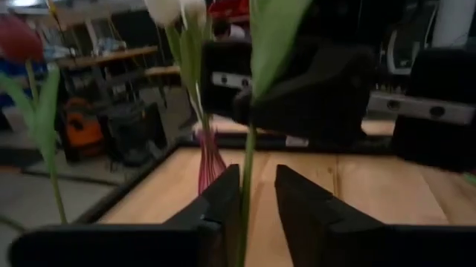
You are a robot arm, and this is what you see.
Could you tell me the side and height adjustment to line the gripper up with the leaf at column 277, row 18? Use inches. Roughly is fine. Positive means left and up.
(+0, +3)
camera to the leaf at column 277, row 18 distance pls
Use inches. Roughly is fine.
4
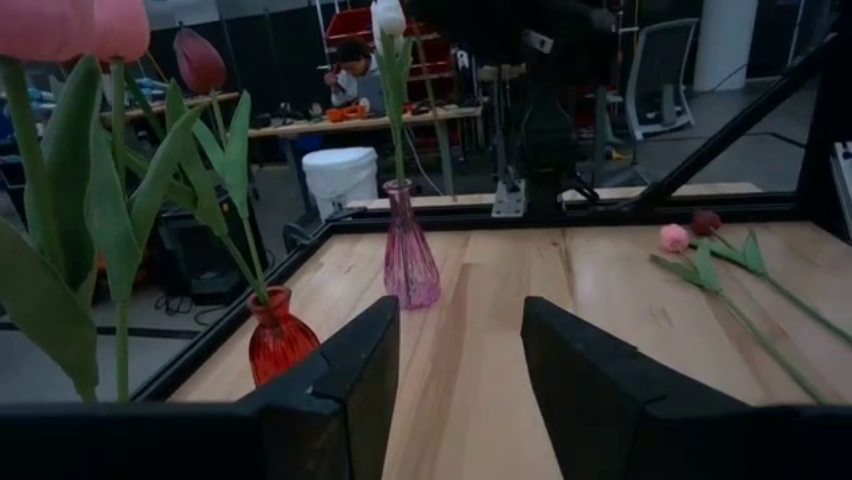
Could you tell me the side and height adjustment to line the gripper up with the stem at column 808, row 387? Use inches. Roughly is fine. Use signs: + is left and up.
(-11, -6)
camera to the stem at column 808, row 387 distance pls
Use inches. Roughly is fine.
13
